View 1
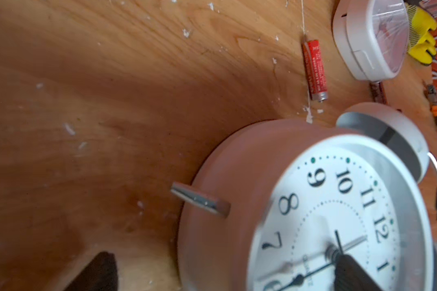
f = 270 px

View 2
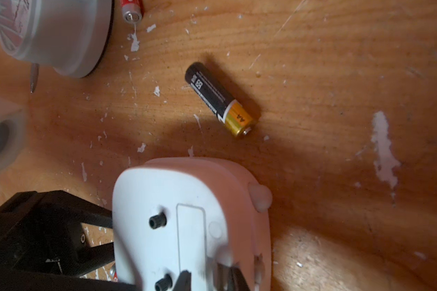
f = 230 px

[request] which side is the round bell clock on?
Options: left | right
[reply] left
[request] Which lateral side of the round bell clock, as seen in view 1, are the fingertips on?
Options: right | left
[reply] left
